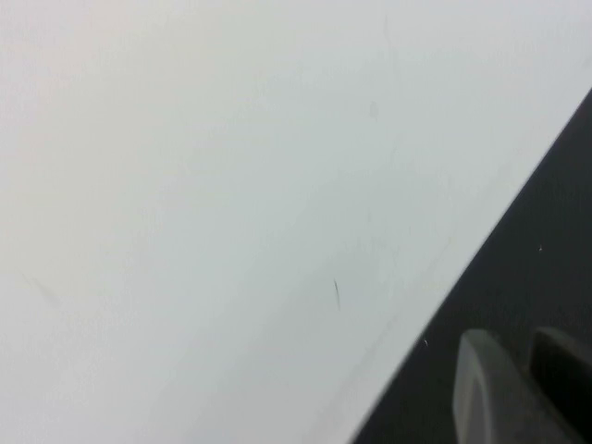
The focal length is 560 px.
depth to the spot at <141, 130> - 267 millimeters
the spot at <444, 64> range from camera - 335 millimeters
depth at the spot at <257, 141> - 288 millimeters
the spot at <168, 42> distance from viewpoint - 273 millimeters
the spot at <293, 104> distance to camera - 297 millimeters
